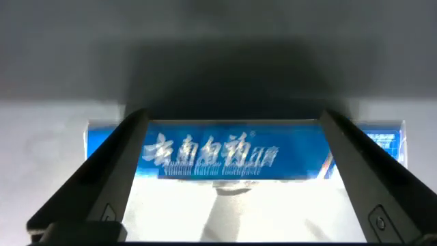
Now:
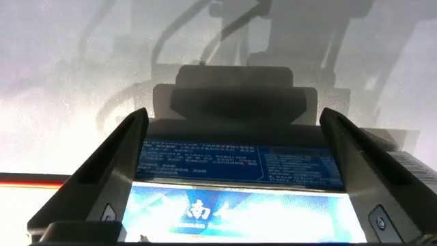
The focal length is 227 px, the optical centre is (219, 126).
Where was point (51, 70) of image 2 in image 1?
[58, 155]
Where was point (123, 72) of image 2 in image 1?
hidden
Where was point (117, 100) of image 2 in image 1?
hidden
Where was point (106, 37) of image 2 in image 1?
hidden
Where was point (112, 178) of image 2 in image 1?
on the gripper
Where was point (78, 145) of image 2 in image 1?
hidden
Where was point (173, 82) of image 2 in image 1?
hidden
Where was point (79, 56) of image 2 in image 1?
[82, 144]
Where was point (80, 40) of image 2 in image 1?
[84, 133]
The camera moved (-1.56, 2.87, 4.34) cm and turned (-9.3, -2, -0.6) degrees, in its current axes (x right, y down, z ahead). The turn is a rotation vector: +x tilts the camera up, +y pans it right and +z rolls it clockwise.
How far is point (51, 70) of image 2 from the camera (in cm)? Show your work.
Match in image 1: (58, 155)
Lens distortion: small
Without the rotation = (58, 155) rotated by (9.3, 2, 0.6) degrees = (71, 116)
Parallax in y = 116 - 70 = 46 px
Pixels from centre = 116 - 126 = -10 px
Depth = (focal length × move down - pixels from centre × move ahead) / parallax = (227 × 2.87 - (-10) × 4.34) / 46 = (651.49 - (-43.4)) / 46 = 694.89 / 46 = 15.1 cm
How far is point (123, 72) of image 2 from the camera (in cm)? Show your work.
Match in image 1: hidden, so can't triangulate
Depth by eye ≈ 14.5 cm
